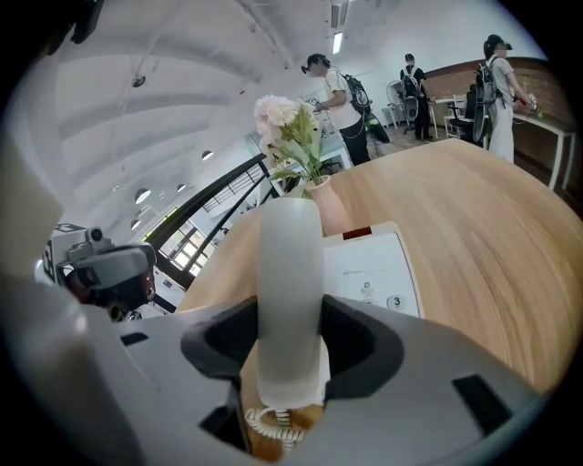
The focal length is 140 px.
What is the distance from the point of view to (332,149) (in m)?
1.062

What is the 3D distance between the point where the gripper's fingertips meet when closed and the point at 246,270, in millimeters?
294

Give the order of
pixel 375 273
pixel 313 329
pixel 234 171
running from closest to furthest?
pixel 313 329 < pixel 375 273 < pixel 234 171

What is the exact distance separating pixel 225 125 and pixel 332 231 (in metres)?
6.924

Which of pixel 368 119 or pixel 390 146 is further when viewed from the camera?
pixel 390 146

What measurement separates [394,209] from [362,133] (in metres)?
1.450

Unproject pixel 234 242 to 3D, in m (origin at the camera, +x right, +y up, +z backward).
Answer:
(-0.242, -0.049, -0.566)

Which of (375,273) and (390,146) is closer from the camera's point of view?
(375,273)

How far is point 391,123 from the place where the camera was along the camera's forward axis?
3.302 metres

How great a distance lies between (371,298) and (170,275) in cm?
78.7

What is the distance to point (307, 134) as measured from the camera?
199 millimetres

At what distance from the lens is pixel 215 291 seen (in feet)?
1.204

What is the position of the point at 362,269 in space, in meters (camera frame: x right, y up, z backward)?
(0.085, -0.046, -0.149)

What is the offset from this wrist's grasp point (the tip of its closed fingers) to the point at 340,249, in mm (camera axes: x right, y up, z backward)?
(74, 28, -72)

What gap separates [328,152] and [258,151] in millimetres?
6019

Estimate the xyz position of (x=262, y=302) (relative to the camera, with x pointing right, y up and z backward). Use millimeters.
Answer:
(-18, -47, -84)

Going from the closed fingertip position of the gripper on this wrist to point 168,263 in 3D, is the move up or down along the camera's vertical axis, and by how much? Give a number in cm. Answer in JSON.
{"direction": "down", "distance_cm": 10.1}

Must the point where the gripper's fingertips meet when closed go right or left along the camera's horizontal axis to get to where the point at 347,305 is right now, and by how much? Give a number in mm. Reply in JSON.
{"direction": "right", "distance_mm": 40}

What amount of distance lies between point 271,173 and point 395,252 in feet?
4.516

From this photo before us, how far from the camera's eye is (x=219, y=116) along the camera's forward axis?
14.192ft

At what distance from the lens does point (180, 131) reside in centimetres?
344.1

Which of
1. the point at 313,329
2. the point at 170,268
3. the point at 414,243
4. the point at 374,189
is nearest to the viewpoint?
the point at 313,329

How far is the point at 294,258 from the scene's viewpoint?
8.7 centimetres

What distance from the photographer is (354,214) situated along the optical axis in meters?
0.316

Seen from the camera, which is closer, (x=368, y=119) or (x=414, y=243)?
(x=414, y=243)

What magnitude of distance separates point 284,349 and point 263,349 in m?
0.016

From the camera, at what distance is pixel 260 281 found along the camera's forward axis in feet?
0.291
